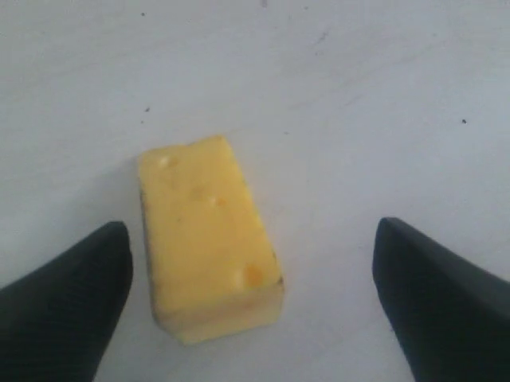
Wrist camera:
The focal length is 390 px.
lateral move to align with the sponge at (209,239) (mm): left: 13
